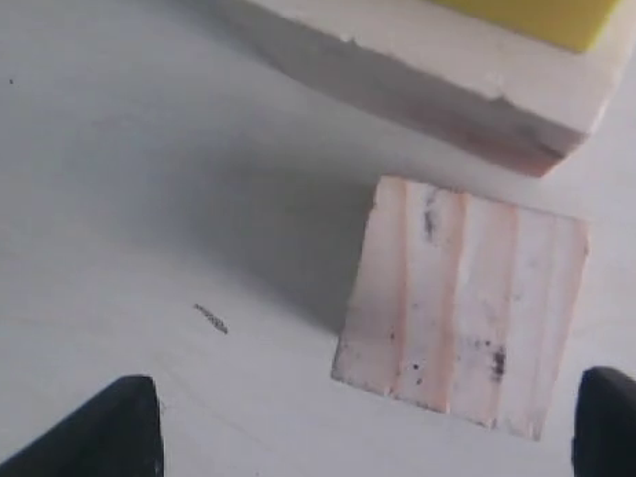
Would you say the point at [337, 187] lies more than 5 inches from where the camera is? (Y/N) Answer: Y
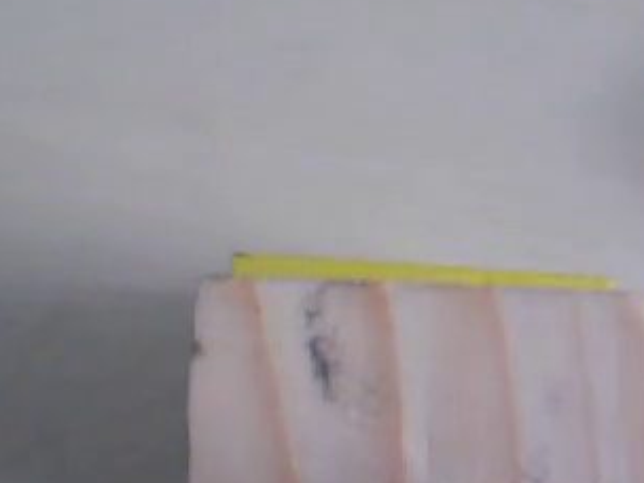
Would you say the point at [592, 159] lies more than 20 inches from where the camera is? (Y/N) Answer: N
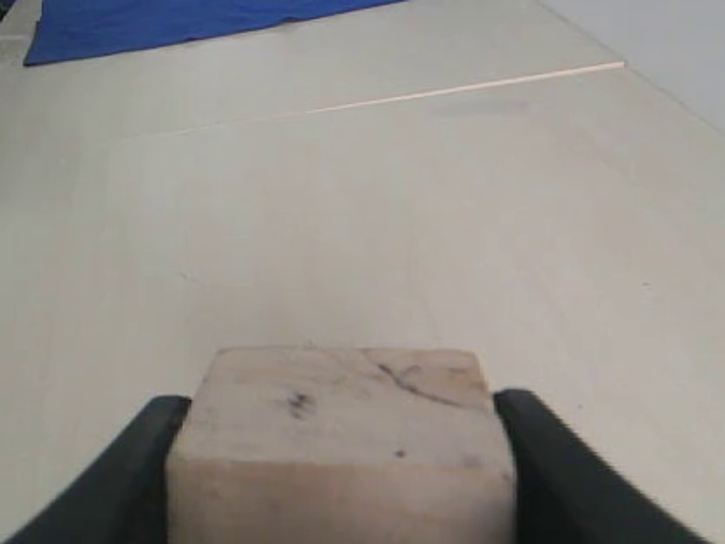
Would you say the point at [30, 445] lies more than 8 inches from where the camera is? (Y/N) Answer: Y
